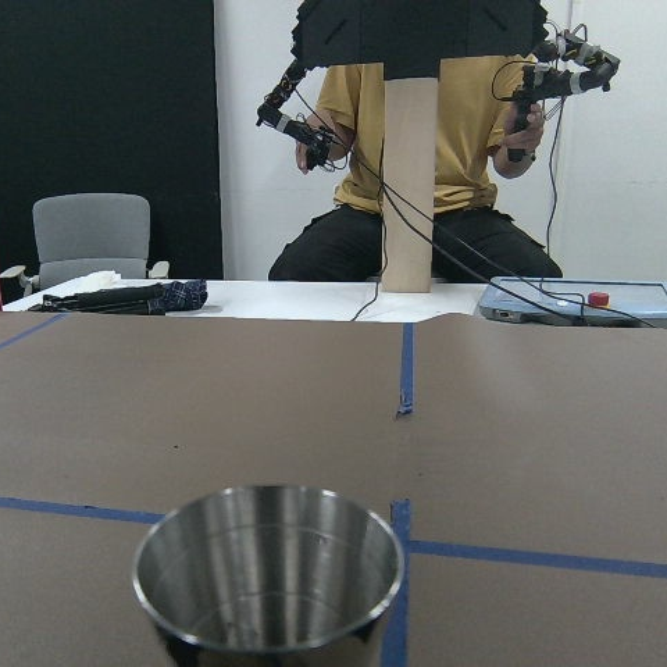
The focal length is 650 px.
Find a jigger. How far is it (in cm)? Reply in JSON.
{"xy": [256, 575], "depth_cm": 16.5}
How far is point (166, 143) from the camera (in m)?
2.42
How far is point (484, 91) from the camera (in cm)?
155.7
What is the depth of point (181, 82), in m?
2.36
